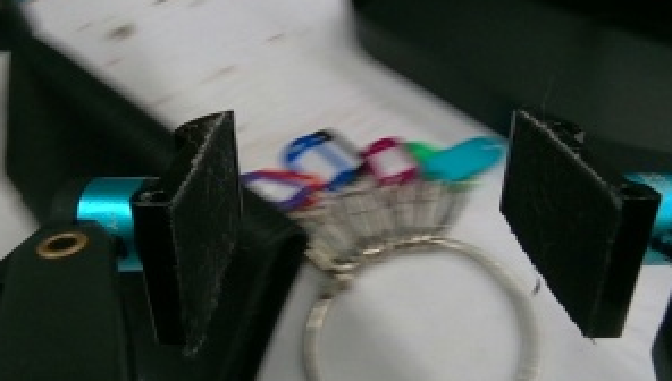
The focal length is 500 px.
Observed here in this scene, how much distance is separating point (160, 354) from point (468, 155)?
0.546 feet

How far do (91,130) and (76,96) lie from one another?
0.052 ft

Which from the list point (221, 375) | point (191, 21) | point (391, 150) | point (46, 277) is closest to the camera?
point (46, 277)

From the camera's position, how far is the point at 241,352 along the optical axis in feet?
0.474

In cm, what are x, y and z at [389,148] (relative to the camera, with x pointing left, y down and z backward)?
(-2.8, -2.3, -26.2)

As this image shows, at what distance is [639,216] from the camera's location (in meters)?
0.072

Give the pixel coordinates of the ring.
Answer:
(421,345)

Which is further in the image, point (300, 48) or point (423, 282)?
point (300, 48)

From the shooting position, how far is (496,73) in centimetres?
30.2

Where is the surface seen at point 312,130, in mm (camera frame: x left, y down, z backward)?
(14, -36, -292)

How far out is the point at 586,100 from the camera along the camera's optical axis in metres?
0.271

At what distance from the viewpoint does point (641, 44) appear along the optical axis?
300 mm

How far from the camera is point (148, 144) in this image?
0.560 feet

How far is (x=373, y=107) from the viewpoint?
298 mm

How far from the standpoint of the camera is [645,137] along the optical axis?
0.245 meters

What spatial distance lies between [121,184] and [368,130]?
21.1 centimetres

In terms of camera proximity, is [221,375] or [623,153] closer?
[221,375]

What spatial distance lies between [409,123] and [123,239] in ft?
0.734
